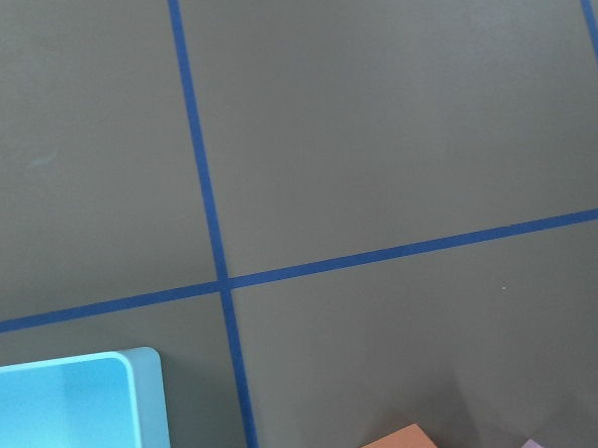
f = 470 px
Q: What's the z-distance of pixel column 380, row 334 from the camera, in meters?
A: 0.426 meters or so.
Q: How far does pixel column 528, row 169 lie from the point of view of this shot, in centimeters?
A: 44.8 centimeters, roughly.
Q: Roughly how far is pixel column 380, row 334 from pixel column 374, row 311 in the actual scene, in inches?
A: Roughly 0.8 inches in a straight line.
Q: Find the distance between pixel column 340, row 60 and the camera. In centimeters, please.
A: 45.5 centimeters from the camera.
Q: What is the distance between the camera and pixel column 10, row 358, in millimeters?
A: That's 415 millimeters.
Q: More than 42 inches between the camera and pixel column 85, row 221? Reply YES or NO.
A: NO.
